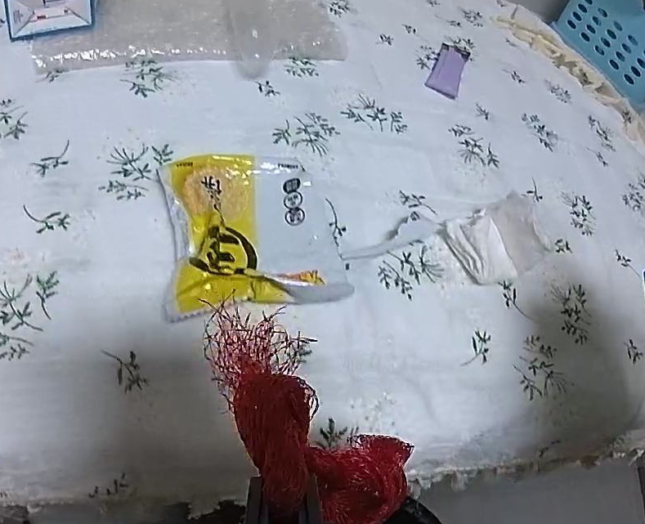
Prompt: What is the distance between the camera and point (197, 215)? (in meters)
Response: 0.236 meters

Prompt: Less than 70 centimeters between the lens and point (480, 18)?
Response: yes

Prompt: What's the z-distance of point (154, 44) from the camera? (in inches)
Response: 12.7 inches

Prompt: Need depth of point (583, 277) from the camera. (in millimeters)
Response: 317 millimeters

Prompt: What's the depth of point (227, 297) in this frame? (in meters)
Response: 0.217 meters

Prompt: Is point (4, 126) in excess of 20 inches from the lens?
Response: no

